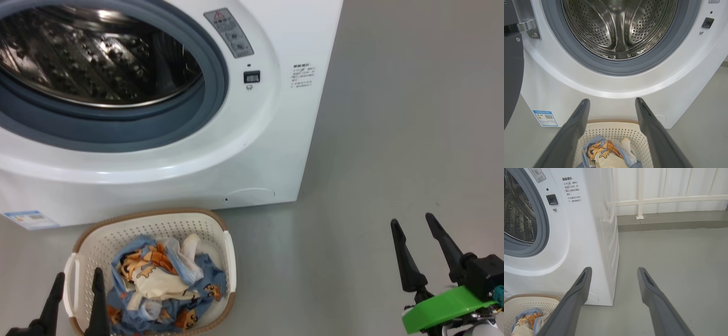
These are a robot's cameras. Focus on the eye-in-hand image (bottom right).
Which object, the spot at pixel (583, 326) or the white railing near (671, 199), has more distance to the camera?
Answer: The white railing near (671, 199).
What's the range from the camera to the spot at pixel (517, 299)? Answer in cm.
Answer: Approx. 42.8 cm.
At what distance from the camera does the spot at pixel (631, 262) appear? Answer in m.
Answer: Approx. 0.706 m.
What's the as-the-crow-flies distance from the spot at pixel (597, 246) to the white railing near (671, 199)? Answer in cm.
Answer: Approx. 90.8 cm.
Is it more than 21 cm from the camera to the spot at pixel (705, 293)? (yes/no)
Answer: Yes.
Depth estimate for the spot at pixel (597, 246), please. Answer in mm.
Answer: Approx. 289 mm.
